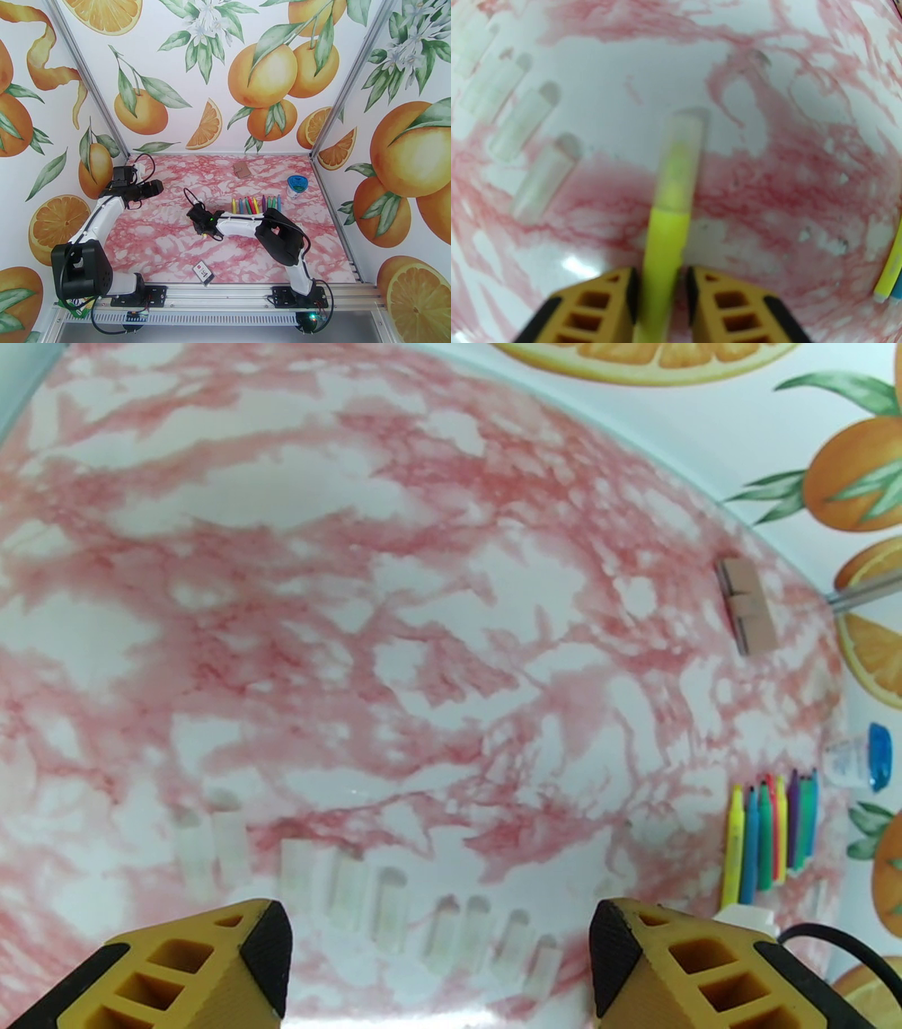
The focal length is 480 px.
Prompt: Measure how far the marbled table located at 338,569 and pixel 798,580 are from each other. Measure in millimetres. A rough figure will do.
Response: 672 millimetres

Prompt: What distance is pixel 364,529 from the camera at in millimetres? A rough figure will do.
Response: 263 millimetres

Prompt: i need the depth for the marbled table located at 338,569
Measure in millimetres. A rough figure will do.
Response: 252 millimetres

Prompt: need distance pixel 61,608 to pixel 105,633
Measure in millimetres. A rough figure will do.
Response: 33 millimetres

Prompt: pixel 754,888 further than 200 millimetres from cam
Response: yes

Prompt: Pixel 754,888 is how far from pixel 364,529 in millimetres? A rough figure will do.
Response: 484 millimetres

